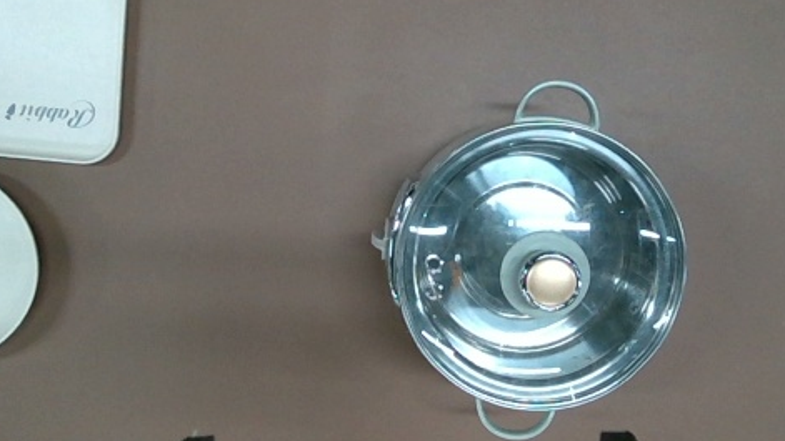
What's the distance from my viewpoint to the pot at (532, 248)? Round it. Maybe 0.50 m.
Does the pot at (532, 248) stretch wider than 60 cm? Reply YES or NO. NO
